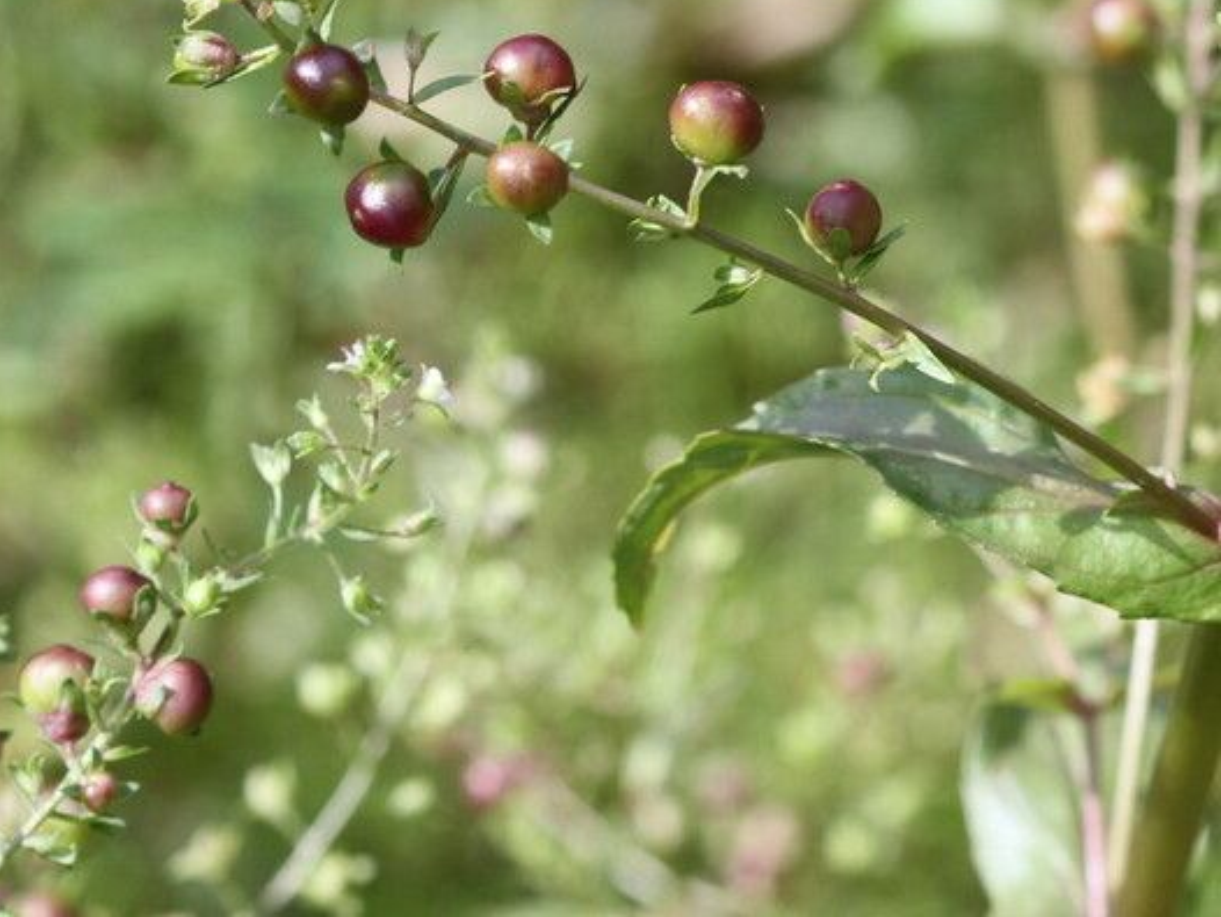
I'm about to grab the fruit stalk at (850, 305). How wide is it, in cm? Tell me briefly.
Answer:
Around 0.1 centimetres across.
